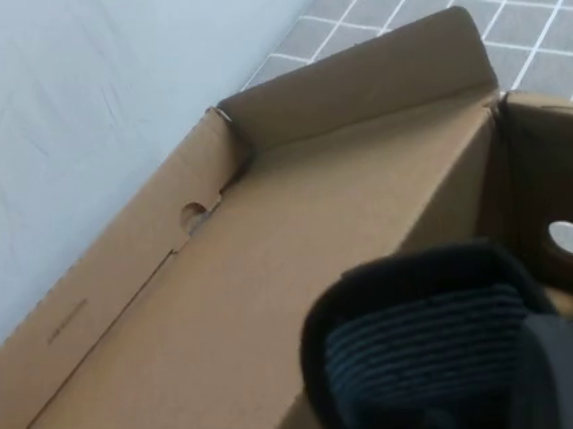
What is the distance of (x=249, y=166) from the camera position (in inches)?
20.69

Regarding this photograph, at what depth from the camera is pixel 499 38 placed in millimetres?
612

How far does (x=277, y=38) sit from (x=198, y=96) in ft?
0.355

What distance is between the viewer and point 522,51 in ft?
1.956

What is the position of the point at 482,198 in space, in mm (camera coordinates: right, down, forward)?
(90, -7, 377)

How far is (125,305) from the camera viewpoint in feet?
1.528

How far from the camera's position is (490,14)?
0.635 m

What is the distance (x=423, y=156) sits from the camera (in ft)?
1.195

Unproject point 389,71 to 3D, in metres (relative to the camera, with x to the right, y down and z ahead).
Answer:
(0.052, -0.072, 0.409)

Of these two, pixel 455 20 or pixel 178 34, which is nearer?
pixel 455 20

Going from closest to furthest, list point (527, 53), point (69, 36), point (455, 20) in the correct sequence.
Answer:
point (455, 20)
point (69, 36)
point (527, 53)

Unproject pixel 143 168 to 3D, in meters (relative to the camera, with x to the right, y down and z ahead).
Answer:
(-0.098, -0.031, 0.558)

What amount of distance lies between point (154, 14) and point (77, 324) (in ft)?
0.699

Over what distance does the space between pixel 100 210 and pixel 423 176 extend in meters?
0.256

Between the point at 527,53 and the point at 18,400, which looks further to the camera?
the point at 527,53

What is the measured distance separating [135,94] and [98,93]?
0.033 meters

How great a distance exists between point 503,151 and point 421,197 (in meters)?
0.069

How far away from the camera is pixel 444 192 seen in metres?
0.342

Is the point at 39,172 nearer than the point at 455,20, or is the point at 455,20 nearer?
the point at 455,20

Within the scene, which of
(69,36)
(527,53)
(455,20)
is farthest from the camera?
(527,53)

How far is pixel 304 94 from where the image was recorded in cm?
45.9

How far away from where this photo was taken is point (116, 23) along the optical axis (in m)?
0.508
